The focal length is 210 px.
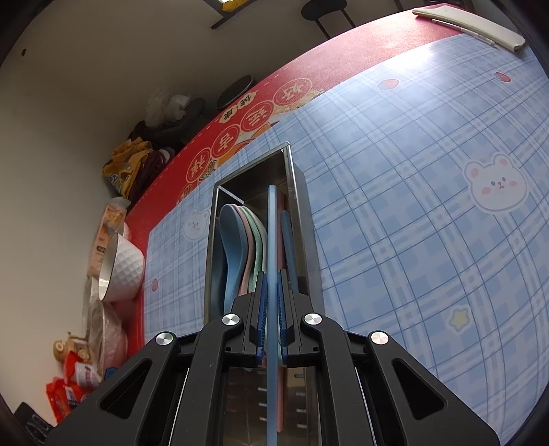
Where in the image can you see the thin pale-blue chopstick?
(271,240)

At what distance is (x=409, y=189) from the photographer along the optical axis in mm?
137

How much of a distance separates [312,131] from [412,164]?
0.403ft

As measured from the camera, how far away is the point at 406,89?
0.539 ft

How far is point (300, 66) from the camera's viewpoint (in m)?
0.316

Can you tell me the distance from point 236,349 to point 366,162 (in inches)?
6.89

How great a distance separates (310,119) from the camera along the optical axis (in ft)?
0.773

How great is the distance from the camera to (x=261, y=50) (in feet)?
2.599

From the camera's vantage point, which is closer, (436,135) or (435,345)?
(435,345)

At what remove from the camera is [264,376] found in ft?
0.486

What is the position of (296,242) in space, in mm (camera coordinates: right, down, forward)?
(17, 9, 135)

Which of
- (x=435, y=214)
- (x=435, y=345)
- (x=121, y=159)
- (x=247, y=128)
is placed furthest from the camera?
(x=121, y=159)

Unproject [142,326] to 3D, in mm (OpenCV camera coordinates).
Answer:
(-233, 178, 304)

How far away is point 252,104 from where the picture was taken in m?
0.350

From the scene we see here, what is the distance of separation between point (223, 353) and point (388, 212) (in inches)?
5.65

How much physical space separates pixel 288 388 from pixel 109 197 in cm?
98.7

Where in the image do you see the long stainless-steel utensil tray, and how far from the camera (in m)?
[294,191], 0.152 m

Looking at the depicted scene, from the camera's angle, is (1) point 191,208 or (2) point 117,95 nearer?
(1) point 191,208

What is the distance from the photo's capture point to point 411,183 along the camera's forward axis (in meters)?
0.138
